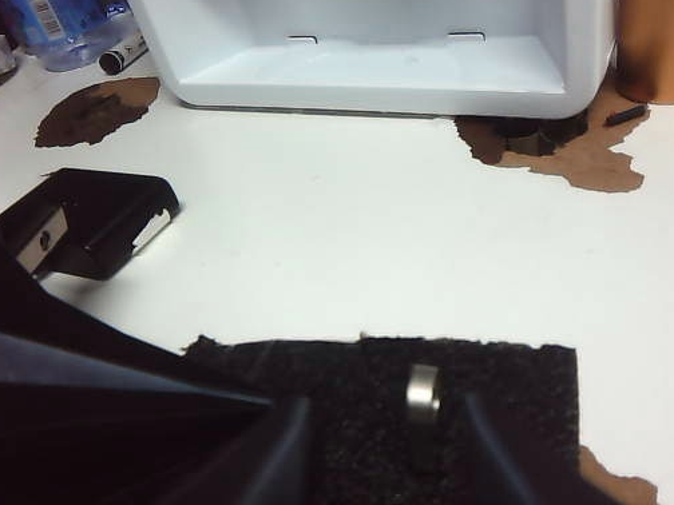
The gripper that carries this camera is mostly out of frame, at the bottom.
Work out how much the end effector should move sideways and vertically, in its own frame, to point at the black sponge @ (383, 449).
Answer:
1.0 centimetres right / 2.1 centimetres down
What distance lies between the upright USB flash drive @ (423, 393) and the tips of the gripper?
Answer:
approx. 2.8 centimetres
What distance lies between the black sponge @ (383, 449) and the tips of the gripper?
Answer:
approx. 3.4 centimetres
